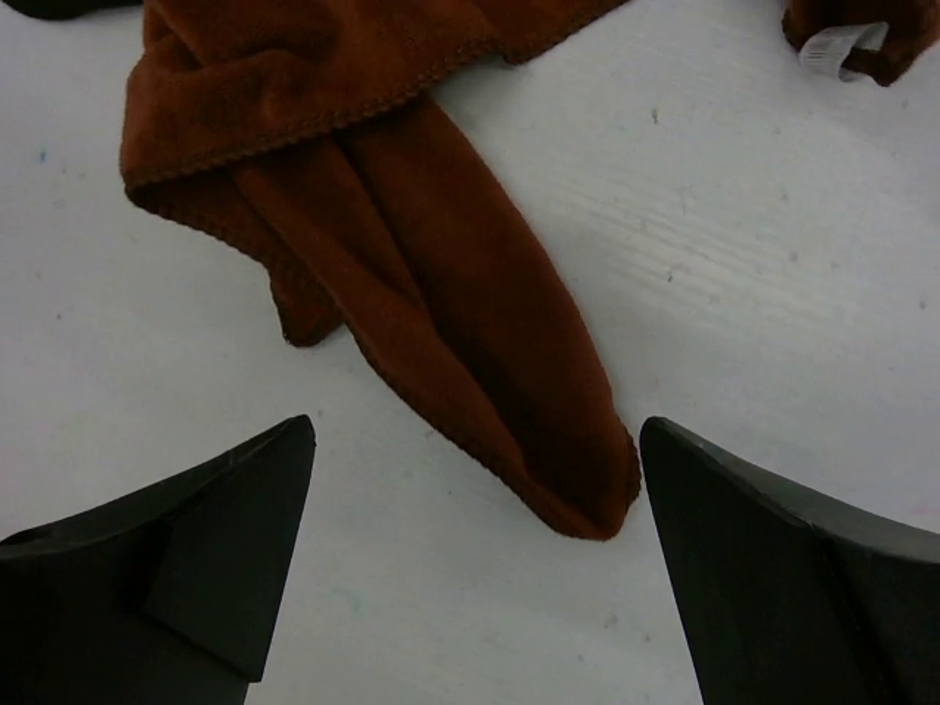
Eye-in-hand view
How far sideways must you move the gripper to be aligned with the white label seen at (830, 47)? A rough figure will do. I'd say 10cm to the right.
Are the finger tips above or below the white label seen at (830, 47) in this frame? The finger tips appear below the white label seen at (830, 47) in the frame.
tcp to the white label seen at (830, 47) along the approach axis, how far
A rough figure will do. Roughly 9cm.
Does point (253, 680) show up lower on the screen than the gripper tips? Yes.
